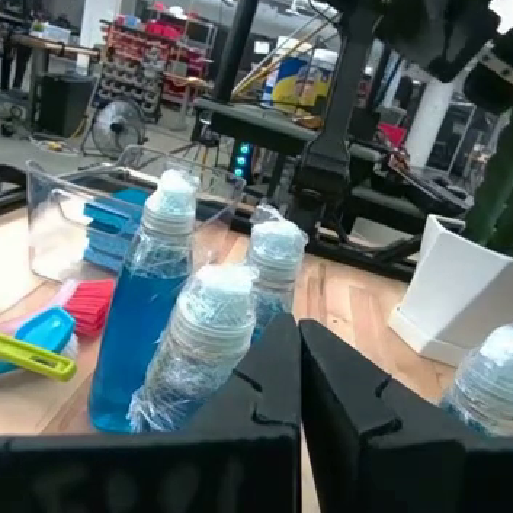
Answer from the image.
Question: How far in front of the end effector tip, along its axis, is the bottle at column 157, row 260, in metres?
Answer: 0.17 m

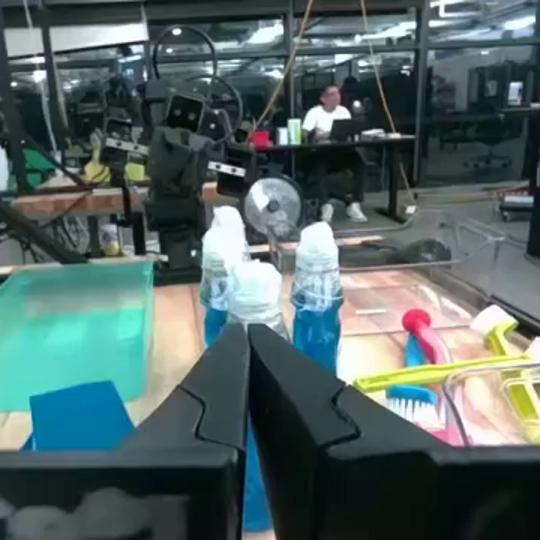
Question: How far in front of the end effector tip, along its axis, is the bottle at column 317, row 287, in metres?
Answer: 0.23 m

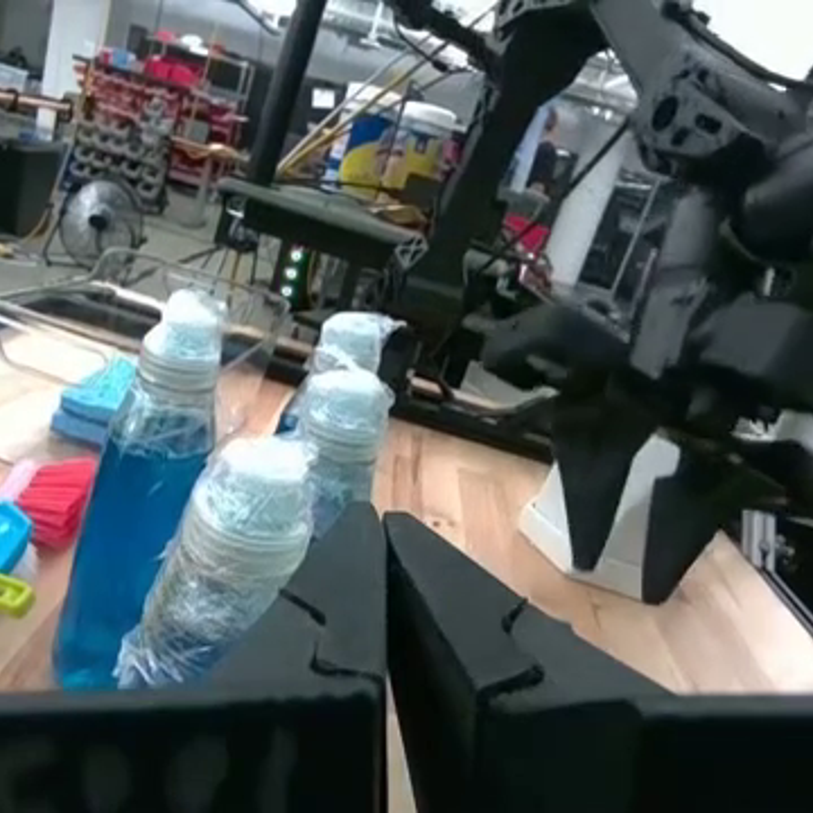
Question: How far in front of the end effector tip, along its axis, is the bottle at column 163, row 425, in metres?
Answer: 0.17 m

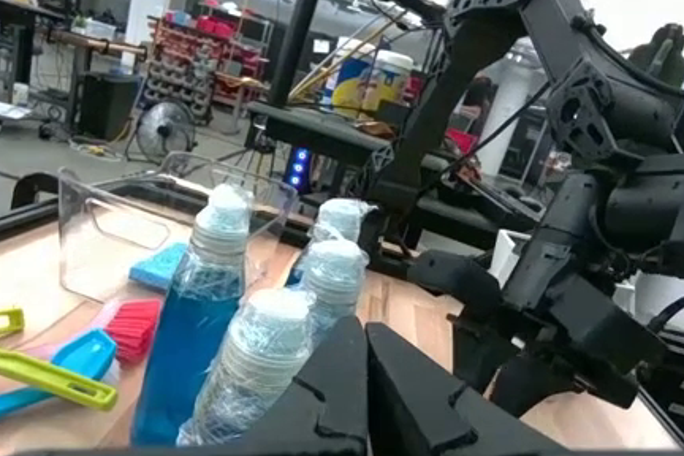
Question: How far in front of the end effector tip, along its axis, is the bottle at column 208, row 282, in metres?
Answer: 0.17 m

